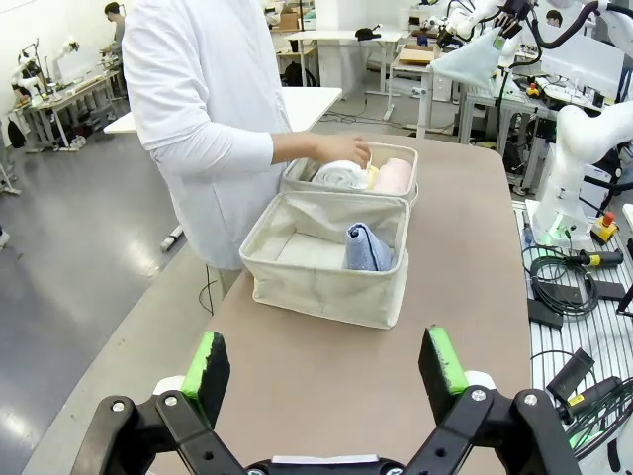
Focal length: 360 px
Who's closer to the camera, point x=355, y=414 or point x=137, y=297?
point x=355, y=414

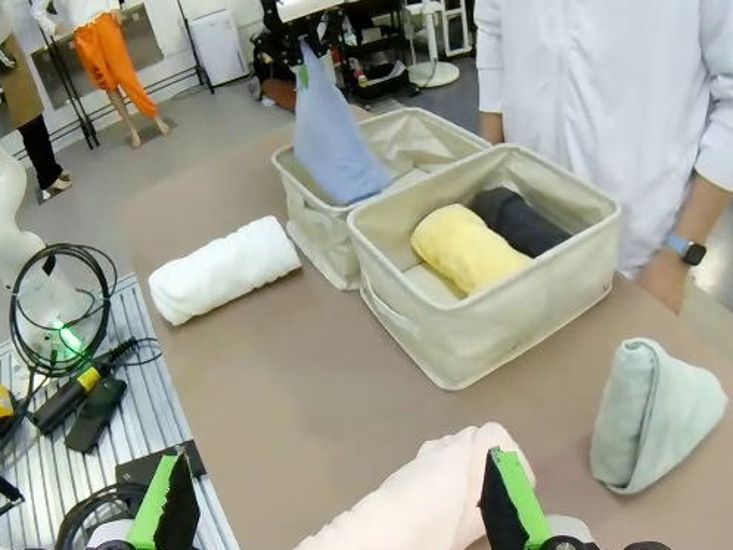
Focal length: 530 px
Who's closer to the camera, point x=52, y=65 or point x=102, y=300?
point x=102, y=300

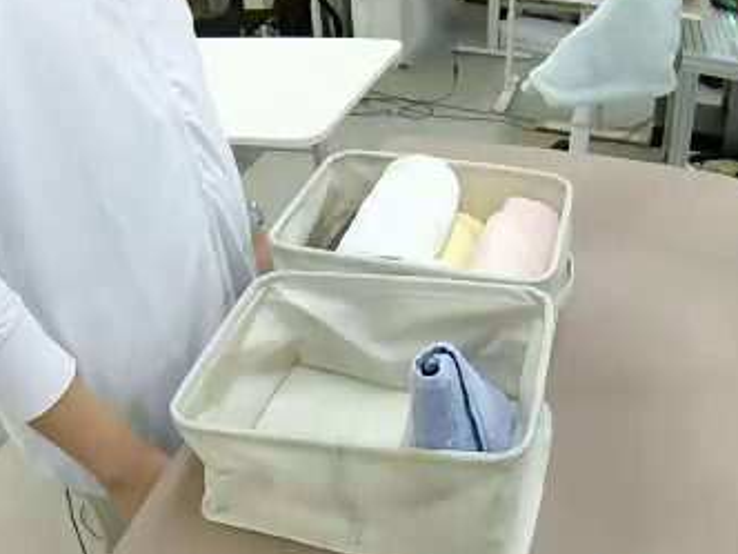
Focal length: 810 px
Who's closer to the camera, point x=481, y=130 or point x=167, y=156?
point x=167, y=156

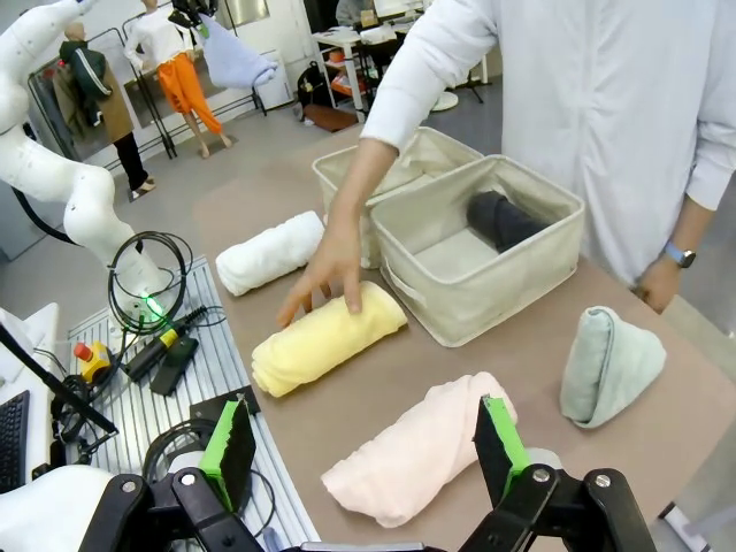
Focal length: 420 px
Who's closer to the camera, point x=671, y=474 or point x=102, y=133?
point x=671, y=474

